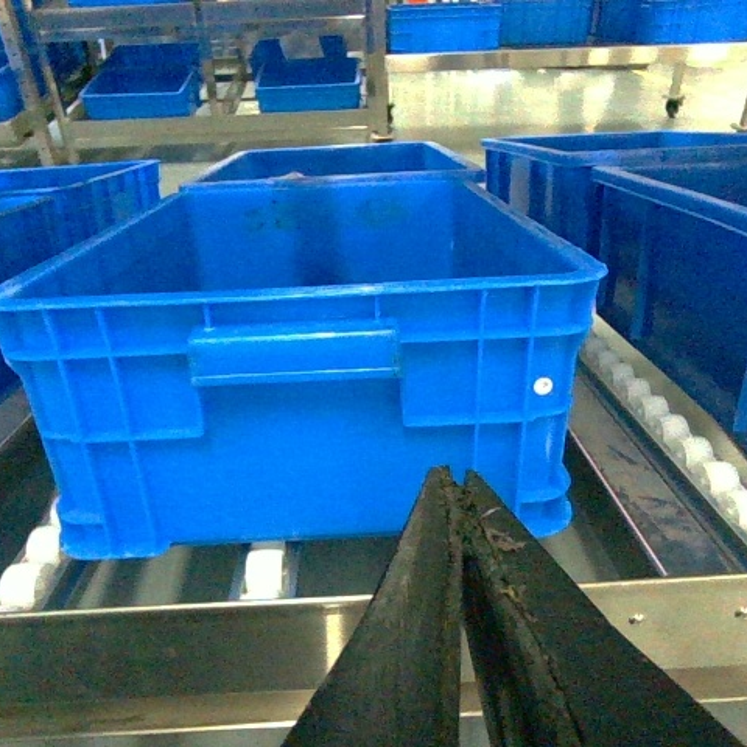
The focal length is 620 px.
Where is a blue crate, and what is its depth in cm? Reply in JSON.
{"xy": [262, 357], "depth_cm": 30.4}
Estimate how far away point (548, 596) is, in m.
0.073
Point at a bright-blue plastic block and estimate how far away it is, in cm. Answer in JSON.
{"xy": [378, 159], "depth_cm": 110.3}
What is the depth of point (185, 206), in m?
0.684
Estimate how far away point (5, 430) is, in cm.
49.9
